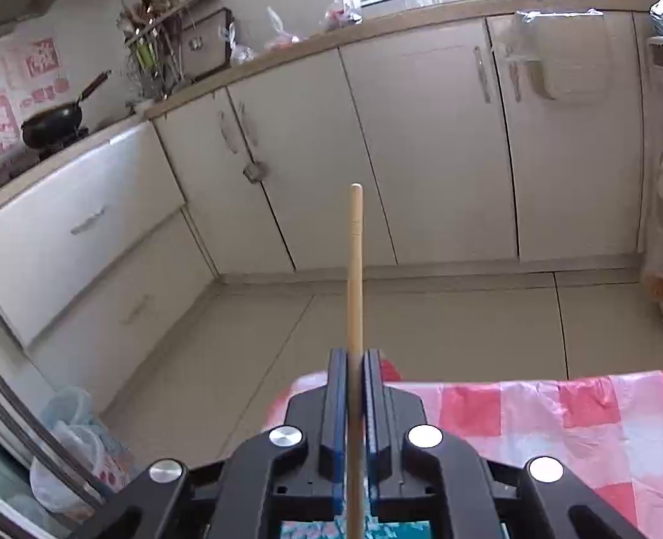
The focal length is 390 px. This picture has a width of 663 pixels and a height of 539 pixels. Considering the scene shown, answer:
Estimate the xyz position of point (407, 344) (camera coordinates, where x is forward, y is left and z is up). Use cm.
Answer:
(98.6, -19.8, -19.7)

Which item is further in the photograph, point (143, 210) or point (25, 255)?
point (143, 210)

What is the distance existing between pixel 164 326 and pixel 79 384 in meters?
0.40

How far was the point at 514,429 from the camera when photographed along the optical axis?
275 mm

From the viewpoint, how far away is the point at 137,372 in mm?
1140

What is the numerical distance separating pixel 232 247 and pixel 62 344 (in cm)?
71.0

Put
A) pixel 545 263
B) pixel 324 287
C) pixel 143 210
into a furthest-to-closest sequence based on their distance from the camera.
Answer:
pixel 324 287, pixel 143 210, pixel 545 263

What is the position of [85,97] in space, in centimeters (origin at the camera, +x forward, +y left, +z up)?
(106.9, 89.1, 60.8)

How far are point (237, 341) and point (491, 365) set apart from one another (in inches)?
31.06

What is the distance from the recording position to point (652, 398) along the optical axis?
0.23m

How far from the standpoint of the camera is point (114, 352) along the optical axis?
1.05 metres

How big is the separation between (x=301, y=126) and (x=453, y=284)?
64.2 centimetres

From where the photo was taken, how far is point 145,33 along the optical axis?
1351 mm

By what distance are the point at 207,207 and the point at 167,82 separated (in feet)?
2.37

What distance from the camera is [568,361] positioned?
0.76 meters

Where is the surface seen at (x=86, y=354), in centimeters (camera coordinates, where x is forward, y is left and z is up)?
(95.0, 72.9, -25.0)

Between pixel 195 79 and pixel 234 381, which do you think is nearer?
pixel 234 381

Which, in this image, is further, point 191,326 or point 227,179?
point 191,326

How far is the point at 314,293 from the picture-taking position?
1313 mm

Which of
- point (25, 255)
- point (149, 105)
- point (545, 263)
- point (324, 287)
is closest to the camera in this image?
point (25, 255)

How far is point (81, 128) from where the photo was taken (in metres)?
1.13

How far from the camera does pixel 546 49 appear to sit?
0.56 m

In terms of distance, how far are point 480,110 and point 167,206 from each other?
1.03 meters
